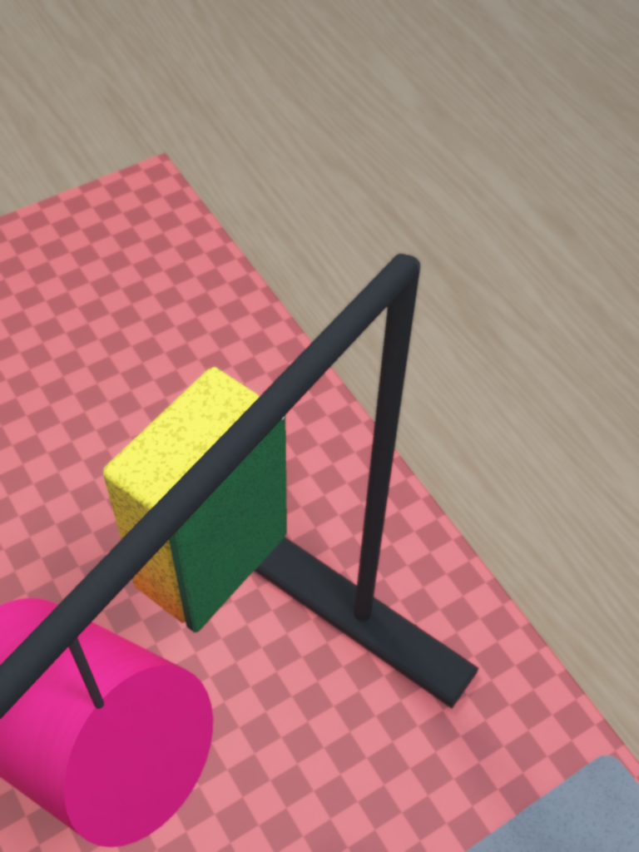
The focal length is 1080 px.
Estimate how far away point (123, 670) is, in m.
0.412
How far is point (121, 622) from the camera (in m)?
0.707
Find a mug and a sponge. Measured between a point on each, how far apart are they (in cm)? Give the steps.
Mug: at (108, 747), depth ≈ 40.6 cm
Sponge: at (221, 519), depth ≈ 40.5 cm
Gap across the image ≈ 9.6 cm
Depth gap = 40.6 − 40.5 = 0.1 cm
Straight-line distance = √(gap across the image² + depth gap²) = √(9.6² + 0.1²) = 9.6 cm
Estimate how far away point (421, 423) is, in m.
1.863
